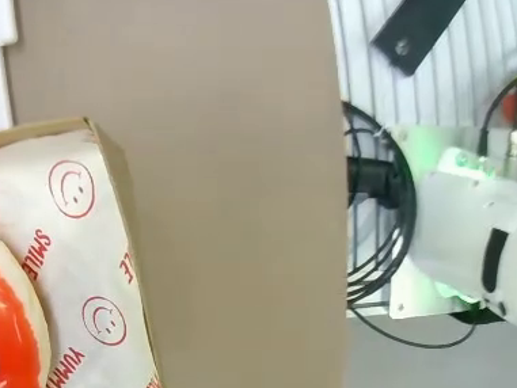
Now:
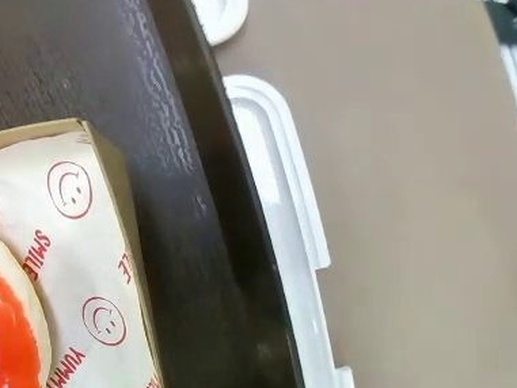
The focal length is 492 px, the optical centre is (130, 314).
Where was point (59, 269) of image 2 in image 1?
moved
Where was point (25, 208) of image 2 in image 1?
moved
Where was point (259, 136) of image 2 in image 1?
out of view
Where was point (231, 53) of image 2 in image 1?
out of view
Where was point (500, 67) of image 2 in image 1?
out of view
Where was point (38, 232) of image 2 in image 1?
moved
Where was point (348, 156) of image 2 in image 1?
out of view
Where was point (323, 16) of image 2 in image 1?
out of view
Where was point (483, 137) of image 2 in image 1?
out of view
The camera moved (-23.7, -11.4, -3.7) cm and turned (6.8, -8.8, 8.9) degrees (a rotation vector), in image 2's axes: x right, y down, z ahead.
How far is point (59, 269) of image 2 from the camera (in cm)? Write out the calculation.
Same point in image 1: it moved, so can't triangulate
Estimated depth ≈ 15.6 cm
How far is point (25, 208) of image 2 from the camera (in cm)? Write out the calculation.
Same point in image 1: it moved, so can't triangulate
Estimated depth ≈ 15.1 cm
